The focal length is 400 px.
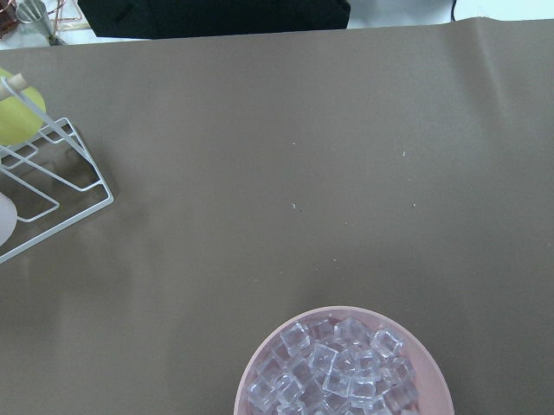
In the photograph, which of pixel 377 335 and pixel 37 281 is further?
pixel 37 281

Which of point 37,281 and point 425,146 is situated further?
point 425,146

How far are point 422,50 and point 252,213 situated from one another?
1.121 feet

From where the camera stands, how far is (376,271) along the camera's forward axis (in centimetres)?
48.8

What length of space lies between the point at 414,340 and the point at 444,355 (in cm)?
12.1

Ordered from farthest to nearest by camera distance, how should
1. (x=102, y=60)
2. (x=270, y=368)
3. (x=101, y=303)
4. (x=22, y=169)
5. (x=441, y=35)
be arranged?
(x=441, y=35)
(x=102, y=60)
(x=22, y=169)
(x=101, y=303)
(x=270, y=368)

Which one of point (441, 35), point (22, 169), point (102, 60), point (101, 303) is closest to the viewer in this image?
point (101, 303)

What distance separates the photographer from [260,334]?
0.462 meters

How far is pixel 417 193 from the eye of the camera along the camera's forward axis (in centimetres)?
51.7

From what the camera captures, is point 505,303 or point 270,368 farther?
point 505,303

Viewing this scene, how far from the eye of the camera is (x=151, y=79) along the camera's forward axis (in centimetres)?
54.3

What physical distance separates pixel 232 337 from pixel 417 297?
0.224m

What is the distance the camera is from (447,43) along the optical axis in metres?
0.579

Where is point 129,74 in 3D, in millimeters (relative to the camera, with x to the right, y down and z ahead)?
(-200, -183, 543)

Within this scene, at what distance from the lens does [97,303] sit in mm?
464

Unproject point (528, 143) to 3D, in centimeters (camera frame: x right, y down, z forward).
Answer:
(33.9, -8.9, 54.3)

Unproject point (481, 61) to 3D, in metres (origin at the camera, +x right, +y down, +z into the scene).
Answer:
(0.292, -0.212, 0.574)

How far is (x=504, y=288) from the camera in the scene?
1.605ft

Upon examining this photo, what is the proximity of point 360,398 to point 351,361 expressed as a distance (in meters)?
0.034

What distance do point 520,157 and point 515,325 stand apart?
22.0 centimetres

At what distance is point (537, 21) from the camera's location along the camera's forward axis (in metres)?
0.597

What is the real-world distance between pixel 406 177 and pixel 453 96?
0.468 ft

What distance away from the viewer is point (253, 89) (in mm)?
546
